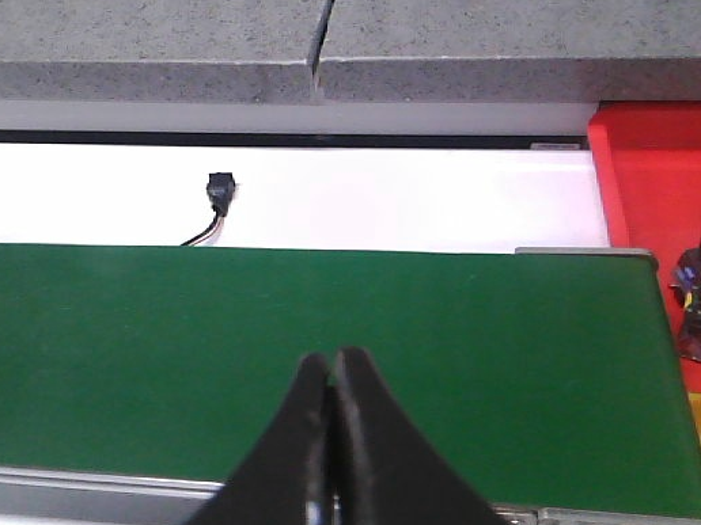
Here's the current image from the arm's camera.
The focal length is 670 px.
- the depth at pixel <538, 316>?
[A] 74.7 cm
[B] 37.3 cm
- [B]
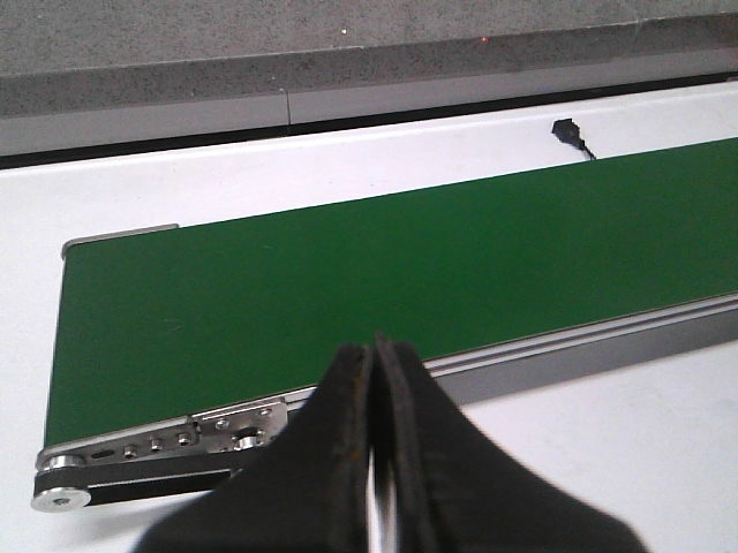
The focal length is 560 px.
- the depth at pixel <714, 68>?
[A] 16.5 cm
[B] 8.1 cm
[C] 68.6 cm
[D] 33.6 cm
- [C]
